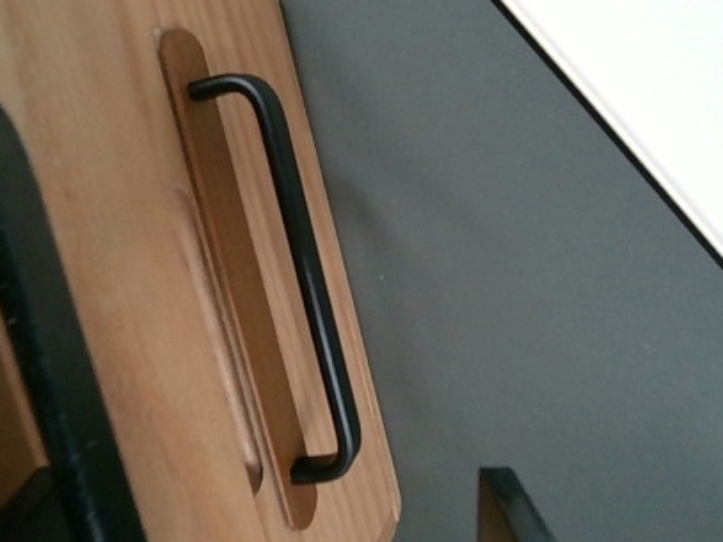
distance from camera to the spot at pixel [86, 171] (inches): 7.4
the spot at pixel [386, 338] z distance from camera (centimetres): 41.6
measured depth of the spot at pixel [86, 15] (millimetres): 198
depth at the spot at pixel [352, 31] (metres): 0.373
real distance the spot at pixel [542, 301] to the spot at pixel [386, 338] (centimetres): 9.3
